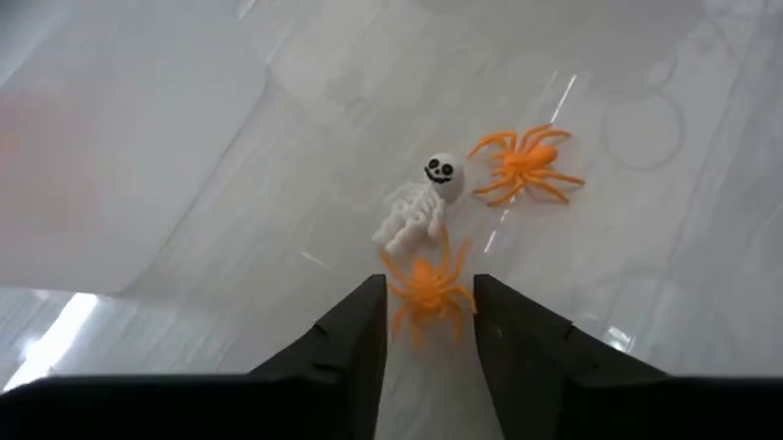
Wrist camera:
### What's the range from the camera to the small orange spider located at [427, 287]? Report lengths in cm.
about 11.4 cm

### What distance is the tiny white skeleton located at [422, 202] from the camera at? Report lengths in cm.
about 11.4 cm

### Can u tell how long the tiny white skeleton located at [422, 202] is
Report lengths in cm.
about 3.4 cm

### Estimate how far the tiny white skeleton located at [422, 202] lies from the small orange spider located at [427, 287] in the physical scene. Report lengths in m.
about 0.025 m

